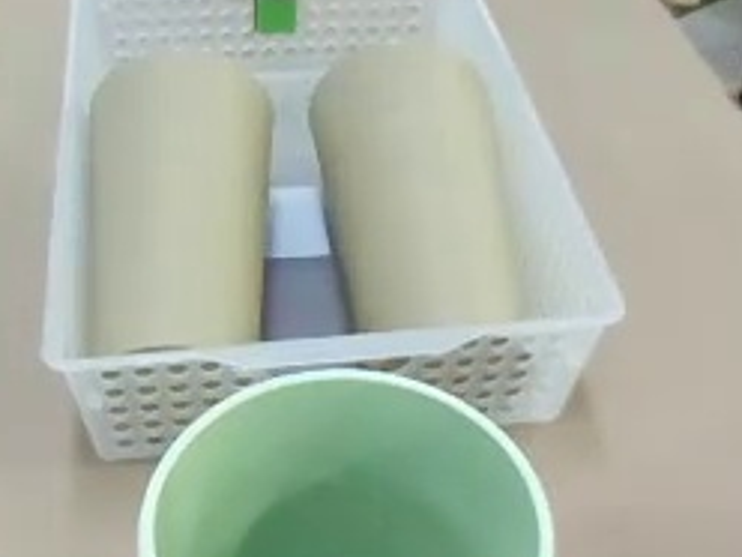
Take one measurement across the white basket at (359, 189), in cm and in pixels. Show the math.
Real size ≈ 21.0 cm
Edges: (56, 213), (563, 173)
Size in the image = √((563 - 56)² + (213 - 173)²) = 509 px
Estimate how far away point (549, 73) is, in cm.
63.6
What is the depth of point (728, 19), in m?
2.36
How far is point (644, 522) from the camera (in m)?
0.41
